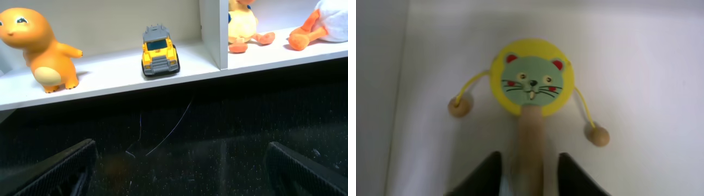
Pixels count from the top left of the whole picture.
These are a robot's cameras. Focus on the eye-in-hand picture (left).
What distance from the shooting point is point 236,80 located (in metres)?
0.447

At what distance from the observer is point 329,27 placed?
28.1 centimetres

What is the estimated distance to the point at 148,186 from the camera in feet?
0.797

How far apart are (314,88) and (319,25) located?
5.19 inches

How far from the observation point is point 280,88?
0.382 m

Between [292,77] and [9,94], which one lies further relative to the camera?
[292,77]

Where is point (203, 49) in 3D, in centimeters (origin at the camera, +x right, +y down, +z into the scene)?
(7.1, -10.7, 38.2)

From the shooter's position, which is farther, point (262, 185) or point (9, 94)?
point (9, 94)

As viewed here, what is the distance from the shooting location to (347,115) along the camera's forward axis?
0.952ft

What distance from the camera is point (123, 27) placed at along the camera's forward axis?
0.432 metres

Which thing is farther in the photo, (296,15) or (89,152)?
(296,15)

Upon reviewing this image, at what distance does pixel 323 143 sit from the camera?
0.833 feet

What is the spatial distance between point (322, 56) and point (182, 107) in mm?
256

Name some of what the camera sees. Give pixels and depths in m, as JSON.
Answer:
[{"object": "plain white shelf", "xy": [108, 73], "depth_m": 0.348}, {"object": "yellow truck", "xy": [159, 50], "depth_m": 0.287}]

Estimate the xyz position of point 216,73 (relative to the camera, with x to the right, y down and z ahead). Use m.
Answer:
(0.079, -0.043, 0.297)

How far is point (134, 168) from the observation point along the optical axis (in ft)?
0.886

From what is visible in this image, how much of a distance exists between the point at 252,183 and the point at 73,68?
343mm

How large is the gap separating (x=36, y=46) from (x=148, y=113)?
230 mm
